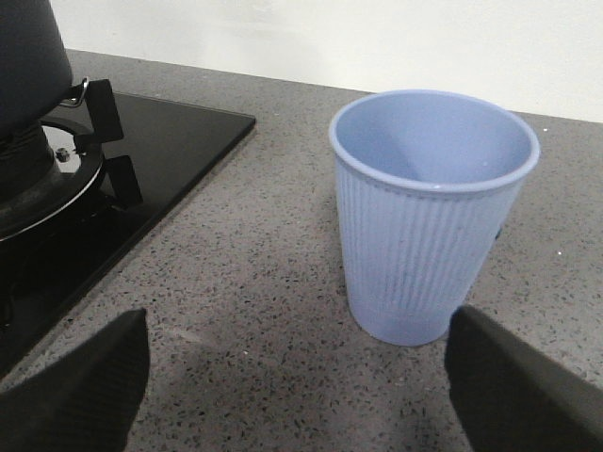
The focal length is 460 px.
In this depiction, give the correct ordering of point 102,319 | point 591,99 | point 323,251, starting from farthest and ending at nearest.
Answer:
point 591,99, point 323,251, point 102,319

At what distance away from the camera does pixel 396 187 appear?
0.562ft

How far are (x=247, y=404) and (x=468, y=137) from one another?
163mm

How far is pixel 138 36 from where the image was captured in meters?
0.543

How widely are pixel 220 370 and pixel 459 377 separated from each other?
14.8 cm

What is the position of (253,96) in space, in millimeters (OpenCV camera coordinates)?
(-47, -124, 485)

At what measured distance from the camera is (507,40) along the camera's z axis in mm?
410

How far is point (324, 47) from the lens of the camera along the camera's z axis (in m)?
0.474

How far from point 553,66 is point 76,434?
0.454 m

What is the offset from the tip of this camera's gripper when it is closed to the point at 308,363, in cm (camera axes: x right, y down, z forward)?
(0.2, 4.2, 11.5)

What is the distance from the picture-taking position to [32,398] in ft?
0.242

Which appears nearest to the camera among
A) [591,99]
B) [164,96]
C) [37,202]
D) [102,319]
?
[102,319]

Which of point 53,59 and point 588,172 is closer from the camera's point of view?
point 53,59

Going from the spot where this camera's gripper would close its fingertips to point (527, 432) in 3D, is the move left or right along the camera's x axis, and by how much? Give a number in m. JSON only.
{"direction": "right", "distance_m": 0.036}

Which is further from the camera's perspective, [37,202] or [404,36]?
[404,36]

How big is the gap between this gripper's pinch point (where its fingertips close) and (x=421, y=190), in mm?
77

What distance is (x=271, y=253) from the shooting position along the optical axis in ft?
0.972

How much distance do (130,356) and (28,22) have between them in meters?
0.258

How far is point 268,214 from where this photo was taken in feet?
1.078

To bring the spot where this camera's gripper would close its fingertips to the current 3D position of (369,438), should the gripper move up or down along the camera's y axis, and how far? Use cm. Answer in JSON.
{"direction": "down", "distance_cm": 6.4}

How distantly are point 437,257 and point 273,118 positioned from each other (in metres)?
0.291

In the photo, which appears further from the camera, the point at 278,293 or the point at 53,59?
the point at 53,59

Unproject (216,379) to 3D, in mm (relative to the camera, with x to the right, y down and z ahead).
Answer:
(-40, 79, 224)

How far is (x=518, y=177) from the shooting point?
16.8 cm

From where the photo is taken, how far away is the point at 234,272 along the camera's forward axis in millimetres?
282

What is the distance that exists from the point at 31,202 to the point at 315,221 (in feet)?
0.636

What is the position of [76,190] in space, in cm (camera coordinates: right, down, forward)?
(-15.7, -1.7, 33.1)
